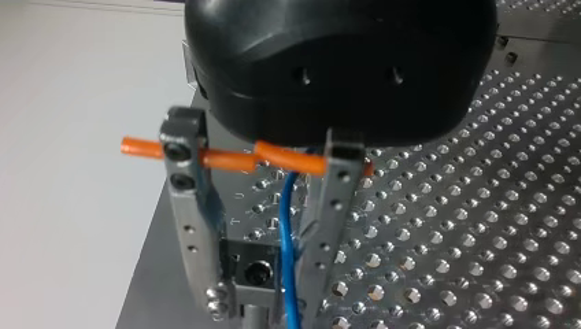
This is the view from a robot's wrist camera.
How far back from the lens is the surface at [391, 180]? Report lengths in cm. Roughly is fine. about 29 centimetres
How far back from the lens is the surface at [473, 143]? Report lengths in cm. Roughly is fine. about 32 centimetres
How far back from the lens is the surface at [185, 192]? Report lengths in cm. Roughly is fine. about 7 centimetres
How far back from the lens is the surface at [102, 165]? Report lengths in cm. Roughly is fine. about 28 centimetres
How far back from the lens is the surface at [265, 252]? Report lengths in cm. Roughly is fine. about 10 centimetres
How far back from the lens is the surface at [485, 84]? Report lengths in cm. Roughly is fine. about 37 centimetres
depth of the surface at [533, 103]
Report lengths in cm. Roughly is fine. about 36 centimetres
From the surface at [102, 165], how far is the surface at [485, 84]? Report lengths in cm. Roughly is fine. about 32 centimetres
